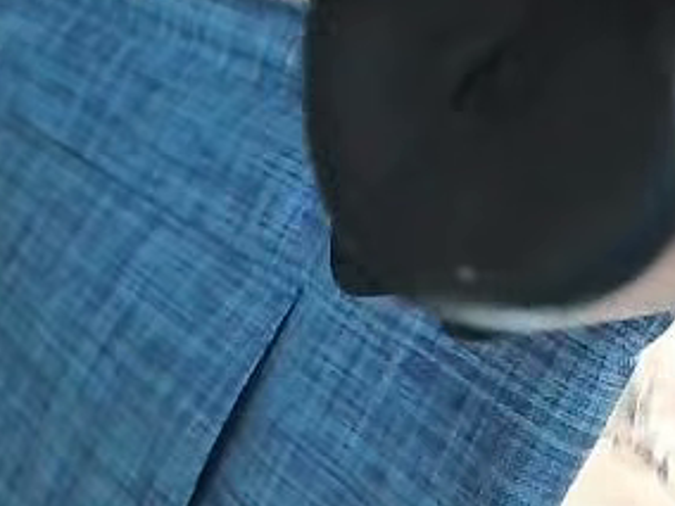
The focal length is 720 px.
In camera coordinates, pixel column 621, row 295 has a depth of 5.4 centimeters.
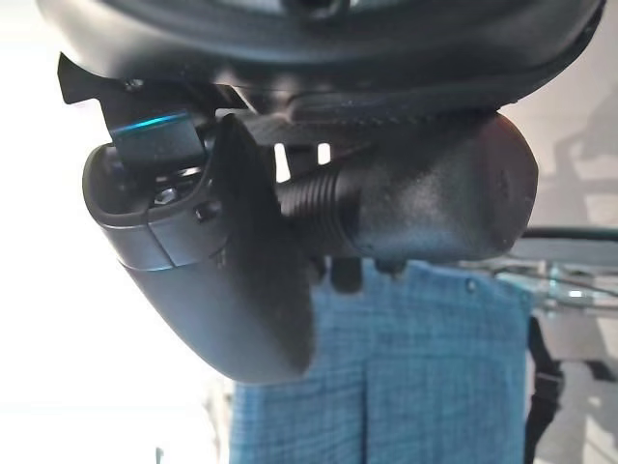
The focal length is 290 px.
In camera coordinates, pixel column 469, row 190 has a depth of 6.2 centimeters.
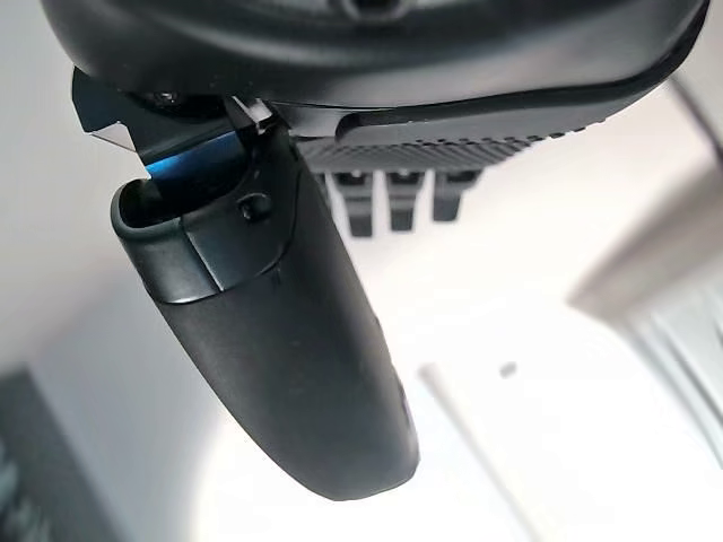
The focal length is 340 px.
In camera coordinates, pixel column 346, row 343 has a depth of 7.3 centimeters.
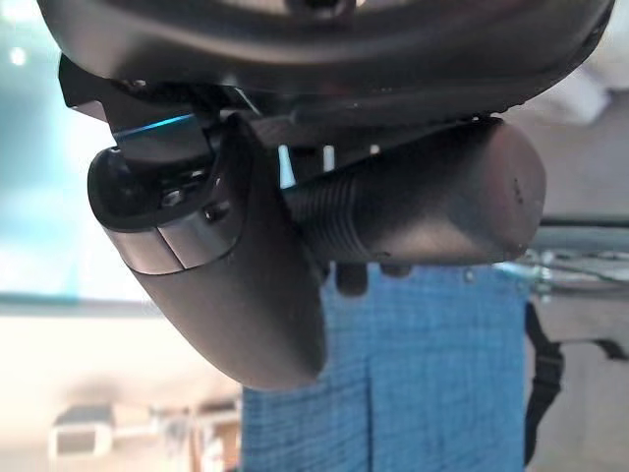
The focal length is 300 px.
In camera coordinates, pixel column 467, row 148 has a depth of 6.6 centimeters.
